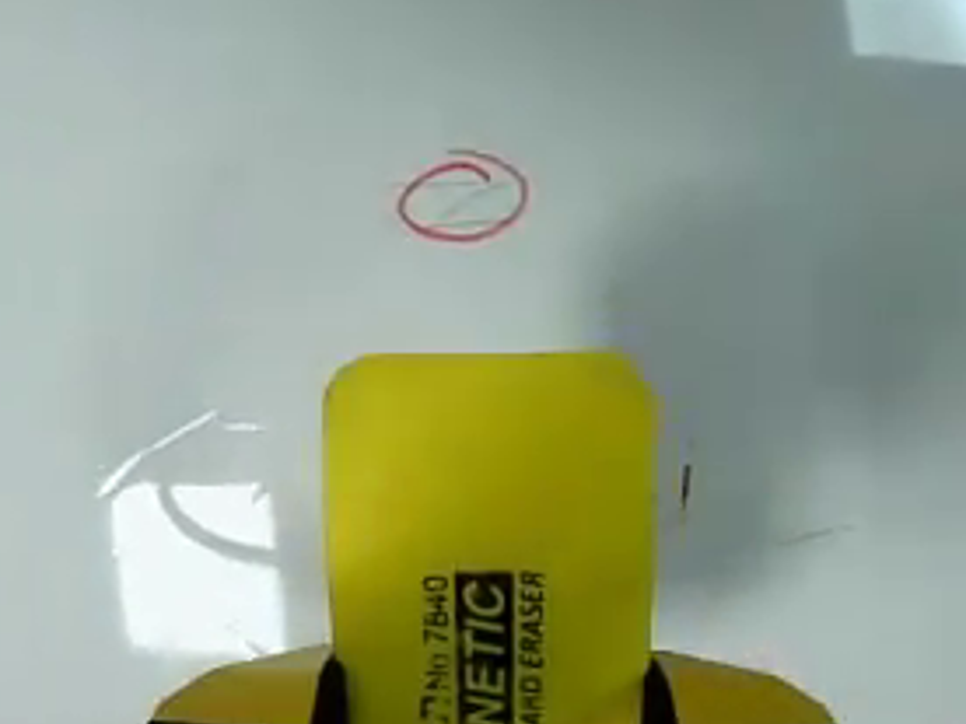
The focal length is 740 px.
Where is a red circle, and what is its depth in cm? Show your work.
Position in the image: (481, 166)
Edges: (419, 233), (513, 166)
Apparent span = √((513 - 419)² + (233 - 166)²) = 115 px
Real span ≈ 3.4 cm
Depth = focal length · real span / apparent span = 740 · 3.4 / 115 = 21.9 cm
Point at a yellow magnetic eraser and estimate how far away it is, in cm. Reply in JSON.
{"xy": [488, 480], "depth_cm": 9.6}
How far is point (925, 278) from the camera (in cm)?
20.8
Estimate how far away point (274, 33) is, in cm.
21.7
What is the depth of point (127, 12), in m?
0.22
